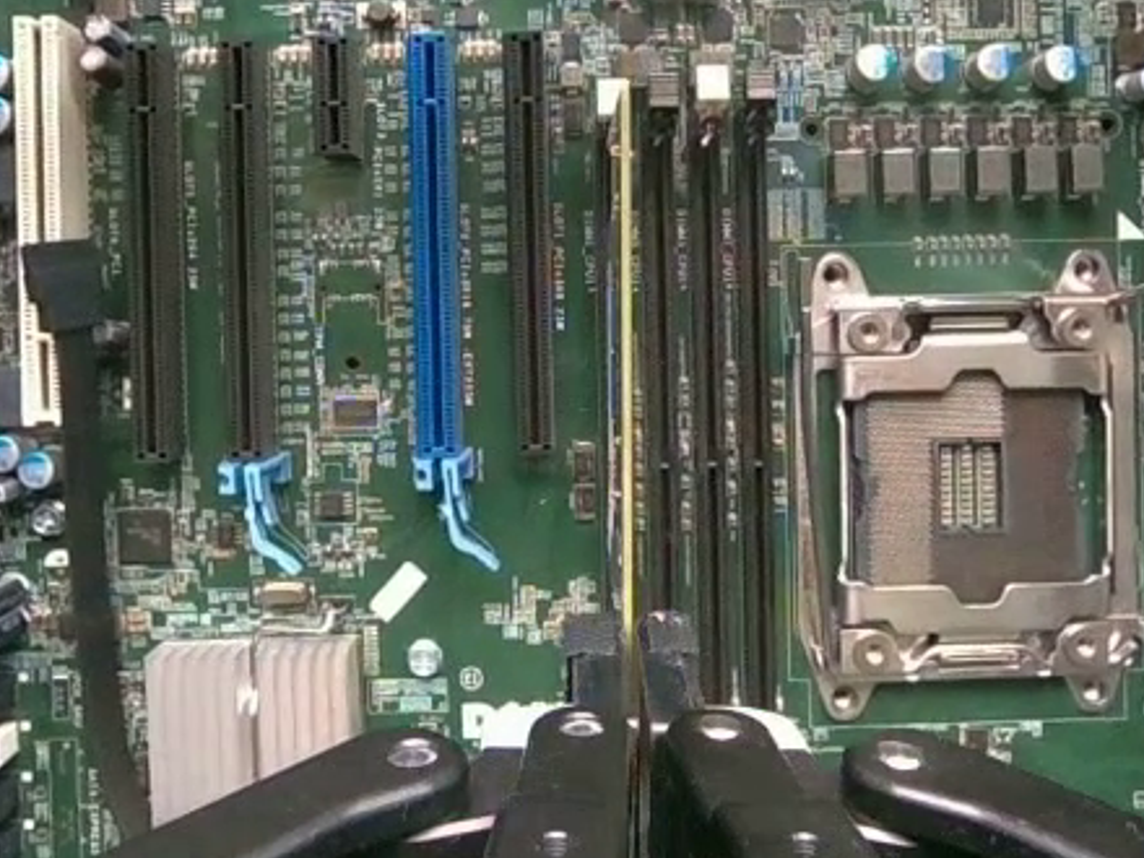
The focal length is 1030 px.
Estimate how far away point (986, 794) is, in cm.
9.2
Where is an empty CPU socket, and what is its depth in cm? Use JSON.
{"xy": [976, 471], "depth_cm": 22.6}
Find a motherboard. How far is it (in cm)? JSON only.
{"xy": [357, 6], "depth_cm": 22.7}
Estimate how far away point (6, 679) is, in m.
0.224
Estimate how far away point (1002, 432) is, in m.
0.225
